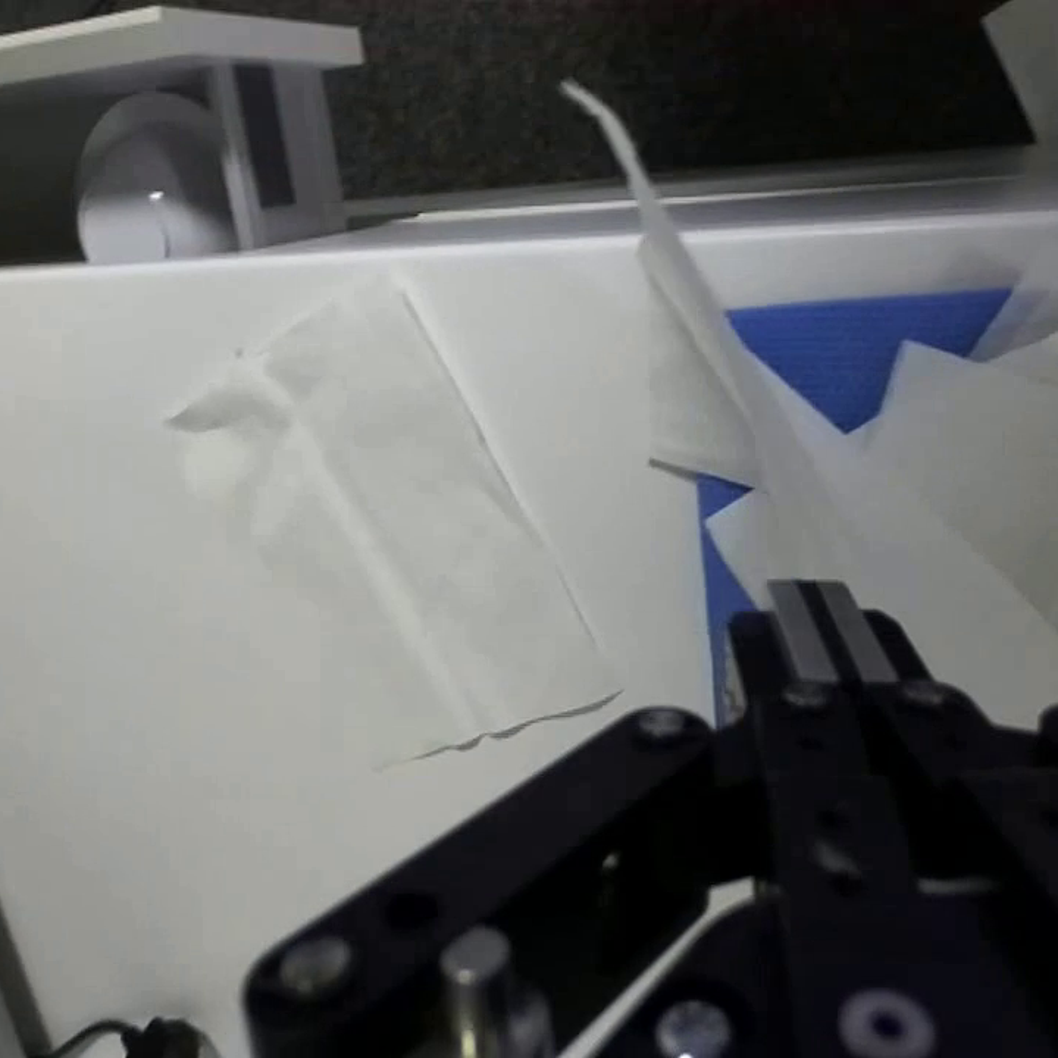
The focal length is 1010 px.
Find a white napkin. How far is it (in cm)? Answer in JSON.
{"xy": [335, 453], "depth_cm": 43.4}
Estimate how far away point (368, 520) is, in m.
0.44
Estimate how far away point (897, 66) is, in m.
1.10
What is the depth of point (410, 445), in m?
0.42
